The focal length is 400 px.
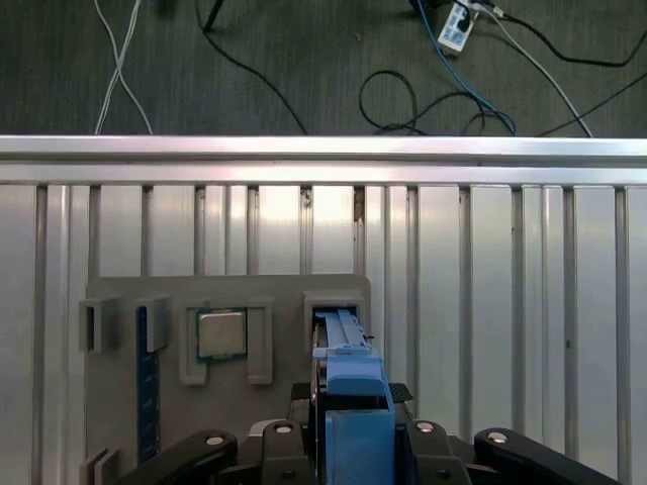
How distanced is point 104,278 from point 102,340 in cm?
4.7

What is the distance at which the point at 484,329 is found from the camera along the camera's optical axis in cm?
30.2

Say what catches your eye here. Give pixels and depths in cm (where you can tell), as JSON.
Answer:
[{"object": "grey holder", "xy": [234, 292], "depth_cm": 29.0}, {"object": "chip", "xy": [221, 332], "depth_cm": 28.1}, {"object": "disk", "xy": [340, 338]}]

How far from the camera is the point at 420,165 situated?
0.30 metres

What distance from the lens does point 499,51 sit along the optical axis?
1.16 meters

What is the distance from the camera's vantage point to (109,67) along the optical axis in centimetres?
116.1

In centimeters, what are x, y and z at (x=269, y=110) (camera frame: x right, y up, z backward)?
(-14.9, 39.4, -115.6)

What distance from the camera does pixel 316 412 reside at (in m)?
0.13

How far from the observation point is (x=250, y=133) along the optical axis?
1156 millimetres

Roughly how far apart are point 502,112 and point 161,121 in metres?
0.99

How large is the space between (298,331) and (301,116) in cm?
97.2

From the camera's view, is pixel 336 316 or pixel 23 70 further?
pixel 23 70

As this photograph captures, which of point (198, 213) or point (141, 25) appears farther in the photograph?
point (141, 25)

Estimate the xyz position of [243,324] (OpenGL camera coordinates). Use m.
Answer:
(-0.055, -0.055, -0.284)

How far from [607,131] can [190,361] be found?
135.6 centimetres

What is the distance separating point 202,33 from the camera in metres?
1.16

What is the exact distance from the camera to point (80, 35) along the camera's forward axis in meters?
1.16

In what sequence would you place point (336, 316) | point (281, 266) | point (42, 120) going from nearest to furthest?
point (336, 316) → point (281, 266) → point (42, 120)
